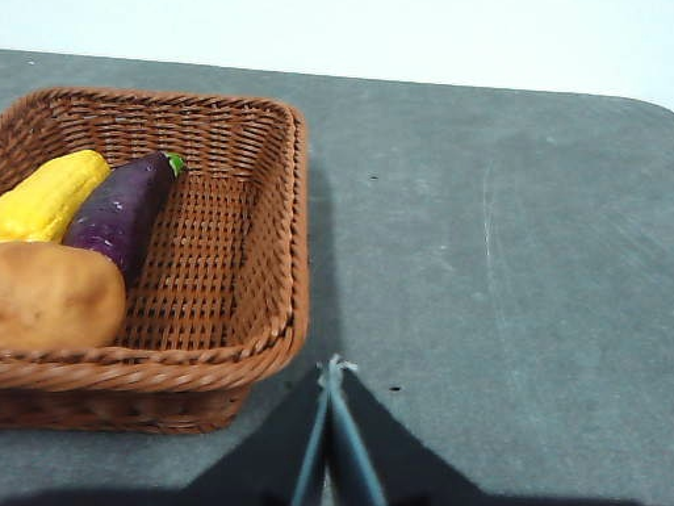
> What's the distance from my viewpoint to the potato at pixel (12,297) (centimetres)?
roughly 21.9 cm
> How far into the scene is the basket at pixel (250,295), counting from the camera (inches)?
roughly 11.7 in
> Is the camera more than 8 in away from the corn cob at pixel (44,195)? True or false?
true
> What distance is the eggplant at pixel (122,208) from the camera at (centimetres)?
roughly 30.8 cm
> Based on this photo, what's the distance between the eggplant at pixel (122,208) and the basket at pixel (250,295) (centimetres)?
roughly 8.1 cm
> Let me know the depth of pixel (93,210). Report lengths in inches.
roughly 11.9 in
